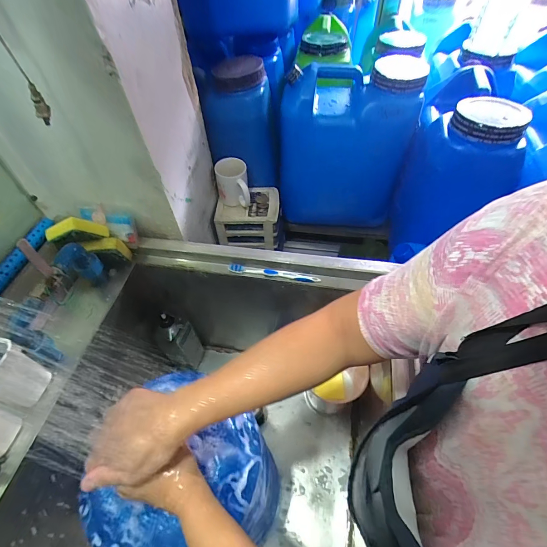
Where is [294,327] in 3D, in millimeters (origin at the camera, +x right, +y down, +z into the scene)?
(24, 62, 367)

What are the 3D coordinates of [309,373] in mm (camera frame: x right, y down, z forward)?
(40, 112, 354)

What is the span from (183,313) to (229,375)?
49.3cm

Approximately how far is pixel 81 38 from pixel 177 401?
45.5 cm

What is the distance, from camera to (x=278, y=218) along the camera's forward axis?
85.1cm

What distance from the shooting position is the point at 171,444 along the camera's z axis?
1.074 ft

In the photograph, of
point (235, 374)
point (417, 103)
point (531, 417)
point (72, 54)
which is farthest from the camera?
point (417, 103)

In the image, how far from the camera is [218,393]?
34.6 centimetres

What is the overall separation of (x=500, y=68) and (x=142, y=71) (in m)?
0.83

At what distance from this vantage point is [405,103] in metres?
0.72

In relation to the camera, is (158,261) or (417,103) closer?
(158,261)

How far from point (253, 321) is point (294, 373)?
53.7 cm

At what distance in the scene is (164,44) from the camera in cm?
51.6

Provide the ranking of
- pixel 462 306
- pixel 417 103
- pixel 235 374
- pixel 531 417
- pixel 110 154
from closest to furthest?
pixel 531 417
pixel 462 306
pixel 235 374
pixel 110 154
pixel 417 103

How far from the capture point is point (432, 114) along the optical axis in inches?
30.25

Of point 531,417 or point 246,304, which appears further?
point 246,304

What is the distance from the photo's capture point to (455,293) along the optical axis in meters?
0.26

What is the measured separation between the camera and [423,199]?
881mm

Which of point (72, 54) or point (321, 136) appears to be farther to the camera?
point (321, 136)

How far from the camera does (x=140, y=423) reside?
33.4cm

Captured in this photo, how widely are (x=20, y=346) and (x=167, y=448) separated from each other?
31.2 centimetres

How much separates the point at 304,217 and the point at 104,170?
578 millimetres

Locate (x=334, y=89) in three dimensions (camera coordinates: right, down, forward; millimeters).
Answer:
(149, -448, 774)
